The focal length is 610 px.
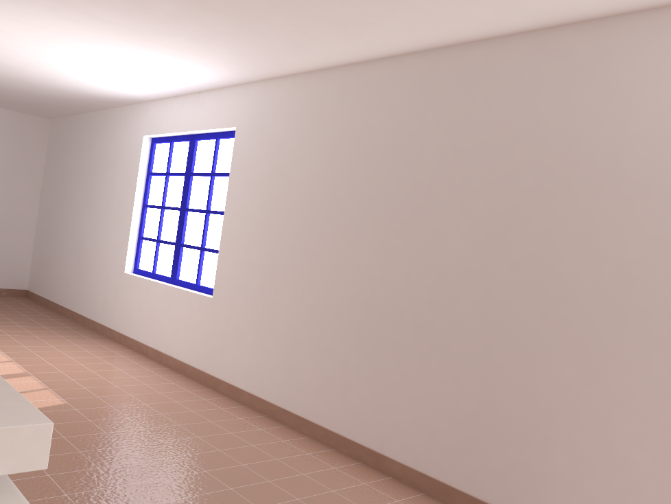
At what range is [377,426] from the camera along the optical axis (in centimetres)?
362

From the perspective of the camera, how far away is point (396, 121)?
375cm

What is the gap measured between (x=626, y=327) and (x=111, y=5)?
3289 millimetres

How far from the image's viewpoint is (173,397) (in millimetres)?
4482

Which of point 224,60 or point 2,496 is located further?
point 224,60

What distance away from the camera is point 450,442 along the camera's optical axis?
3.24m

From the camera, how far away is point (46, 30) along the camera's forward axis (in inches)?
169

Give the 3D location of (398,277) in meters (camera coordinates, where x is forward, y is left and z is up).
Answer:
(3.61, -0.38, -0.15)

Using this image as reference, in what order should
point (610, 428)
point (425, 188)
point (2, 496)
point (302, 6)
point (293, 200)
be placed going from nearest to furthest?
point (2, 496) < point (610, 428) < point (302, 6) < point (425, 188) < point (293, 200)

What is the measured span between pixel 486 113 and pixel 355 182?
1001mm

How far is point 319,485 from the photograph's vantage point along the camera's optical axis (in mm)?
3226

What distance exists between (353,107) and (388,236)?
95 centimetres

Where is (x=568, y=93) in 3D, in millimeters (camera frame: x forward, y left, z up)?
(2954, -1130, 767)

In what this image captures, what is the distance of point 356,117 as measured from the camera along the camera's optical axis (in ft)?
13.2

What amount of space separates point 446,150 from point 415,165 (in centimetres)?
23

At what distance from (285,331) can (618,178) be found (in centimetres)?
244

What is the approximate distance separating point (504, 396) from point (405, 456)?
748 millimetres

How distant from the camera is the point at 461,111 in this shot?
3402 mm

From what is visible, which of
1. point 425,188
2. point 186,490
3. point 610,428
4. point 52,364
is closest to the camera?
point 610,428

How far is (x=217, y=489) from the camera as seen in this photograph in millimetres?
2991

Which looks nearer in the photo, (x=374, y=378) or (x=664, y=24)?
(x=664, y=24)

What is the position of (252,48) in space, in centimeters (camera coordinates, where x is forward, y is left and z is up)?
(405, 55, 136)

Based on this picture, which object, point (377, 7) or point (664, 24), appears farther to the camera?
point (377, 7)
